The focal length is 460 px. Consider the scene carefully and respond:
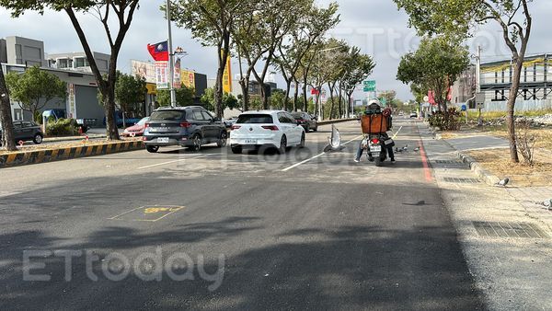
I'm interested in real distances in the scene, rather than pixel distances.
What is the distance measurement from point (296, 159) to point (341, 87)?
61.0m

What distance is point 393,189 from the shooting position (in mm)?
9102

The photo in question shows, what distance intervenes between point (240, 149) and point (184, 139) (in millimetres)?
2160

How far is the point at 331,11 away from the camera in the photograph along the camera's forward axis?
139 ft

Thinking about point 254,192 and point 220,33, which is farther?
point 220,33

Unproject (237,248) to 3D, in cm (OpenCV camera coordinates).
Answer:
(-42, 103, 509)

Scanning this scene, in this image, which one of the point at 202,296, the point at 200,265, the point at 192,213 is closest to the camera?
the point at 202,296

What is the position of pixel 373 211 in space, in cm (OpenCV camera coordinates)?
(149, 86, 707)

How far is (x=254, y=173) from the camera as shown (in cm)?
1124

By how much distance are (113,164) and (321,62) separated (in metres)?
46.0

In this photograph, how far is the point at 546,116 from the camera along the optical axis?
38.7m

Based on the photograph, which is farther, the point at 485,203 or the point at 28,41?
the point at 28,41

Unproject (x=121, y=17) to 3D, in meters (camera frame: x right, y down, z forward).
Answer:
(-7.00, -6.24, 20.86)

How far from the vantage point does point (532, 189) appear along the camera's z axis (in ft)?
28.8

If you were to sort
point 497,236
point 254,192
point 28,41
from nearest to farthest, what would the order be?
point 497,236 < point 254,192 < point 28,41

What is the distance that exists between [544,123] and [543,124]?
802 millimetres

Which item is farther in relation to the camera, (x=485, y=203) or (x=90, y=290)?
(x=485, y=203)

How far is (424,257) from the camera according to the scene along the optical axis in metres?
4.90

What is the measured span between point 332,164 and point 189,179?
471cm

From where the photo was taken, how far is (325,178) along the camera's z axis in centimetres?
1039

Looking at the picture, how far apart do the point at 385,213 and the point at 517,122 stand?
21.0m

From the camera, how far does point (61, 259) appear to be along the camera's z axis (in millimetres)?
4766

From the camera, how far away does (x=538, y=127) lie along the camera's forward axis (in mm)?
30203
